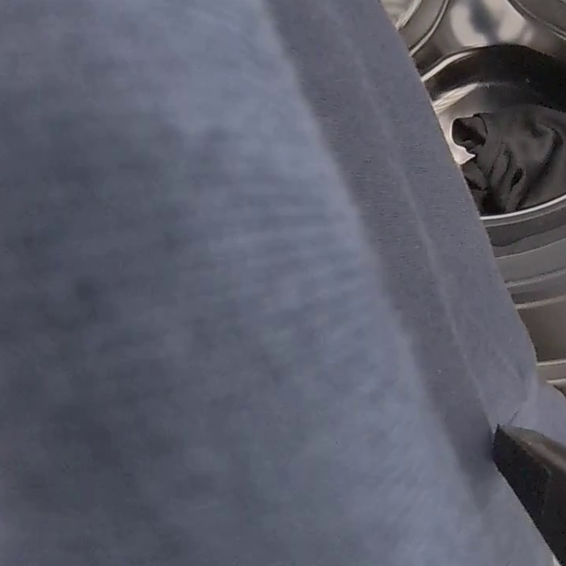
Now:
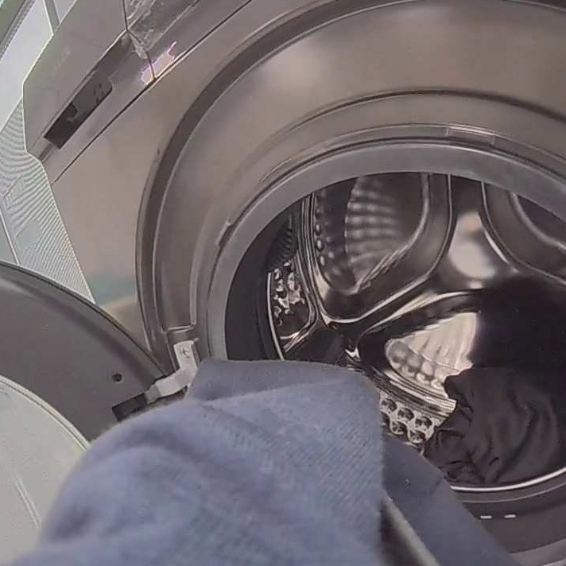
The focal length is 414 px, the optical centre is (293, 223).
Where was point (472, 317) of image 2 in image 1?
[477, 90]
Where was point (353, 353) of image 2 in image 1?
hidden
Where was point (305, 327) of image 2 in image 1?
hidden
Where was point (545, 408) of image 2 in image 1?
out of view
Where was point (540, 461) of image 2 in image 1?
out of view
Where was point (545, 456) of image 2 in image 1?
out of view
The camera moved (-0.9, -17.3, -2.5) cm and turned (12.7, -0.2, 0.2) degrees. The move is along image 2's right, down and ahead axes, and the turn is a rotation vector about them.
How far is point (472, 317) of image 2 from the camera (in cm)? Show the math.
Match in image 1: (477, 90)
Lens distortion: too large to triangulate
Depth ≈ 47.1 cm
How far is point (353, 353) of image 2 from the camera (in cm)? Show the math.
Match in image 1: hidden, so can't triangulate
Depth ≈ 59.3 cm
